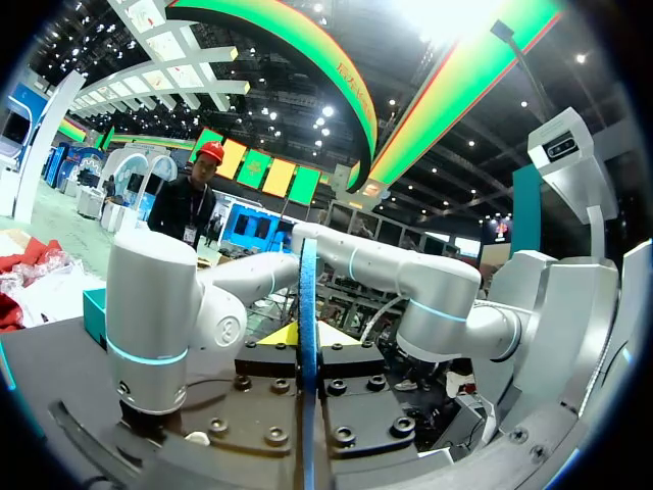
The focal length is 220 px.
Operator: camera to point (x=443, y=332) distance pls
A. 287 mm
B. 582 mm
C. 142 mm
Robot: A
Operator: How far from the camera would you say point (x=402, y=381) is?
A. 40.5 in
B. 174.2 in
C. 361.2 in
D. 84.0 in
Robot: D
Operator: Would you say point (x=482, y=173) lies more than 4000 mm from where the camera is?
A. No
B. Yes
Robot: B
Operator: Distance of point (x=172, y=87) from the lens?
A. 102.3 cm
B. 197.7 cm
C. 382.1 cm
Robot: C
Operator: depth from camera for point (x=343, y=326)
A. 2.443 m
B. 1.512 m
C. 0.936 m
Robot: A
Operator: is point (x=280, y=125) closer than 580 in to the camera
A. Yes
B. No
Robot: A
